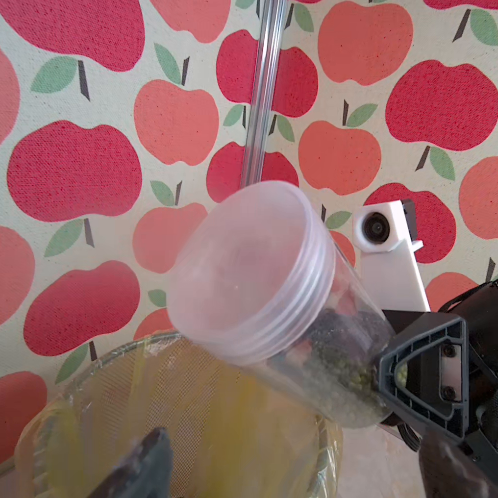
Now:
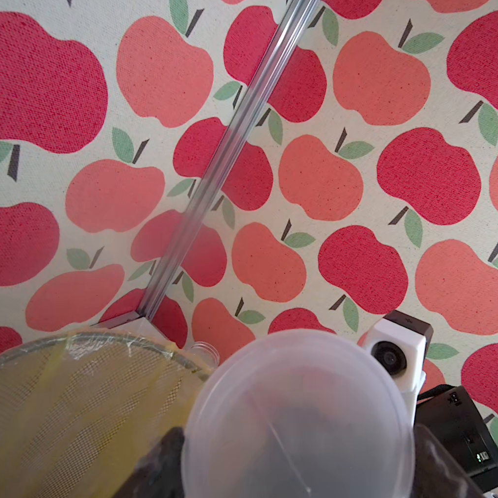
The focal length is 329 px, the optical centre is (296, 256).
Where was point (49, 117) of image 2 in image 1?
[101, 190]
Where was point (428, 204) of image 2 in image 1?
[449, 134]
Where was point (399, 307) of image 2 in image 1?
[454, 247]
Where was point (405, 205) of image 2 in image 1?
[425, 145]
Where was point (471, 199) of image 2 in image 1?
[492, 109]
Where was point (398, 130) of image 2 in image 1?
[395, 77]
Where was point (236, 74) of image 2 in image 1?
[237, 98]
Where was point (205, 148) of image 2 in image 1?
[232, 172]
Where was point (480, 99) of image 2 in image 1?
[466, 8]
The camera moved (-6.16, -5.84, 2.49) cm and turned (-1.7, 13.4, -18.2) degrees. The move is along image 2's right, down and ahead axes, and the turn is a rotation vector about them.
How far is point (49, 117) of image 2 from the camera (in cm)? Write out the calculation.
Same point in image 1: (101, 190)
Lens distortion: small, but non-square pixels can throw off triangulation
Depth by eye ~ 40.2 cm
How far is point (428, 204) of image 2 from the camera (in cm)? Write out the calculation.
Same point in image 1: (449, 134)
Lens distortion: small, but non-square pixels can throw off triangulation
Depth by eye ~ 61.0 cm
